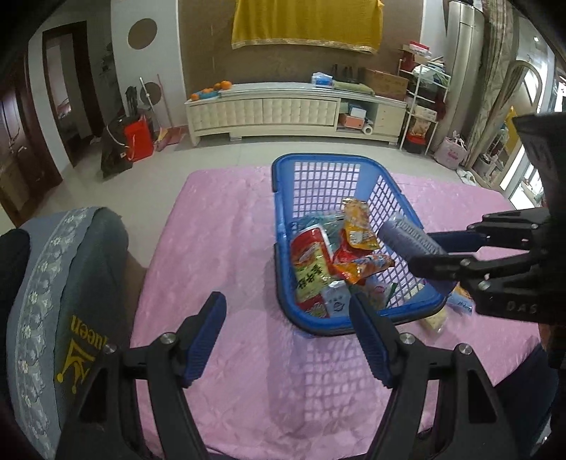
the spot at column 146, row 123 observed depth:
126 cm.
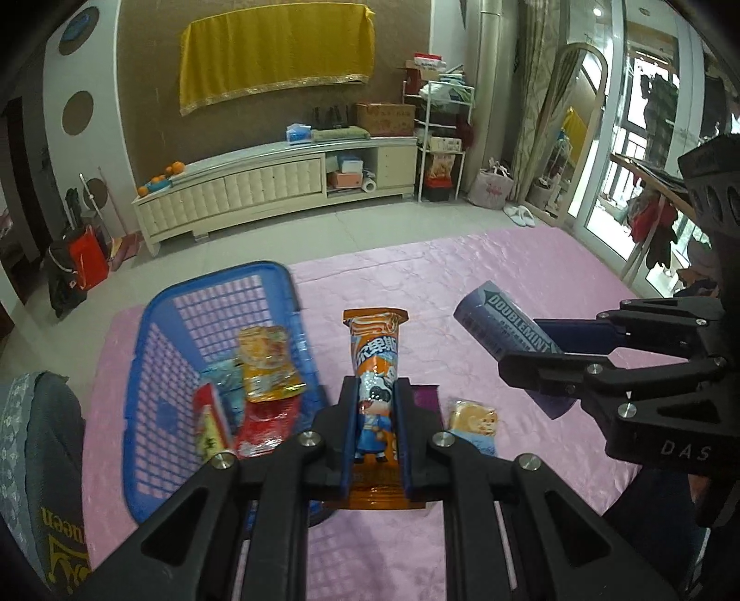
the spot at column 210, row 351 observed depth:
32 cm.
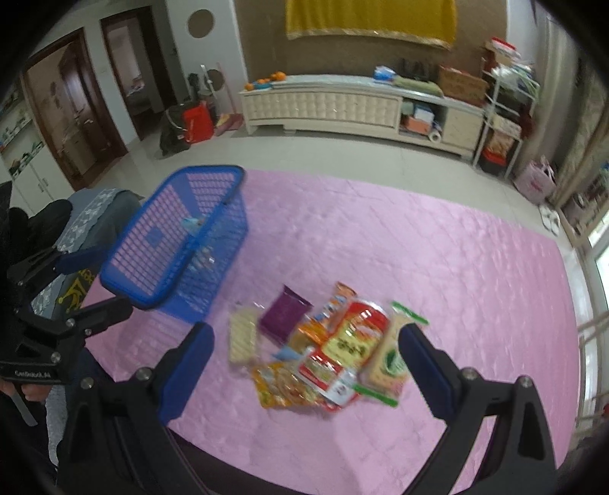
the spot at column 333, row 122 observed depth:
135 cm.
